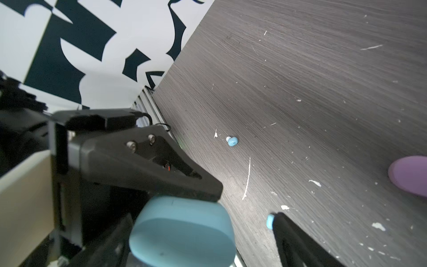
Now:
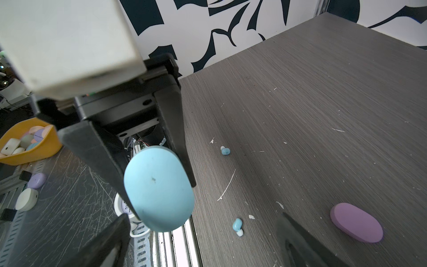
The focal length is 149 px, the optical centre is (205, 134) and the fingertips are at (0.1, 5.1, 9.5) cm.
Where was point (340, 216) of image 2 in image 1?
[402, 177]
